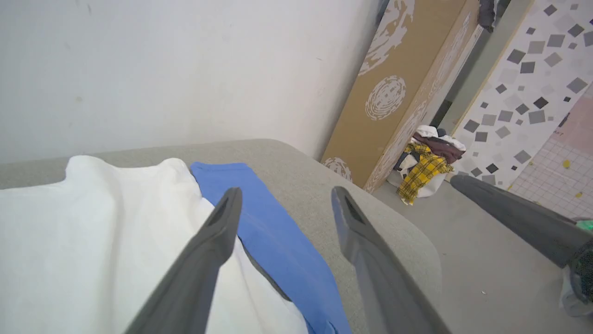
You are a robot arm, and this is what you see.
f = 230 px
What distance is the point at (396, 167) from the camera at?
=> Around 1.423 meters.
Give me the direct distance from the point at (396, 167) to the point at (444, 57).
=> Approximately 0.729 meters.
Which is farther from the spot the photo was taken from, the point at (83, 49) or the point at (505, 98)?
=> The point at (505, 98), it's more distant.
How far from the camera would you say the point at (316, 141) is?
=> It's about 1.081 meters away.
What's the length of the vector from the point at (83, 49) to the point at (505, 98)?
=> About 2.224 meters apart.
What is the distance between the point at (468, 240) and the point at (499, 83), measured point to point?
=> Around 1.205 meters, point to point.
